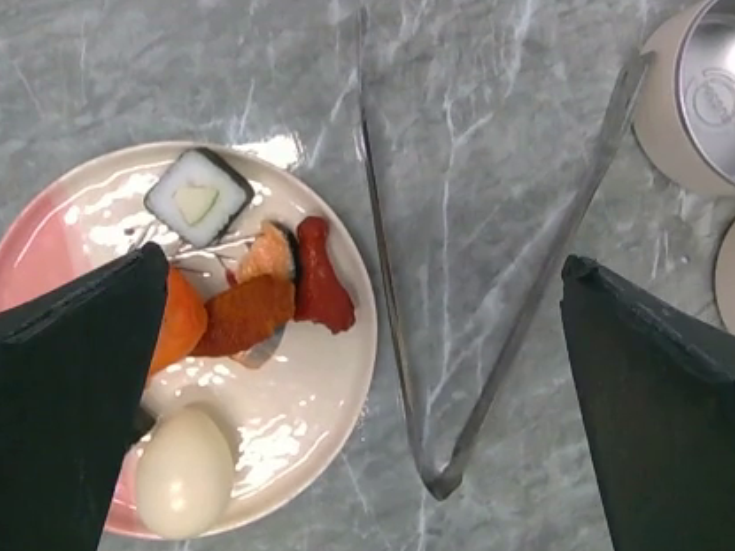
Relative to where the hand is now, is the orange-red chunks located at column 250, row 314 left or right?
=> left
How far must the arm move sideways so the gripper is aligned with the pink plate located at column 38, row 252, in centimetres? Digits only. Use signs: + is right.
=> -18.0
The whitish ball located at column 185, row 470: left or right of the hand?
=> left
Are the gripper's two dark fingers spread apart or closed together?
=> The two dark fingers are spread apart.
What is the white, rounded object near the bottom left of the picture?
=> It looks like a whole white egg.
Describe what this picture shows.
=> A gripper with two dark fingers is over a grey marbled surface with a pink and white plate of food-like items, a V-shaped pair of metal tongs, and a round metallic container at the upper right.
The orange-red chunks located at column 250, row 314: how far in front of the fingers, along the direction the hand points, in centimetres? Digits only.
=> 9.1
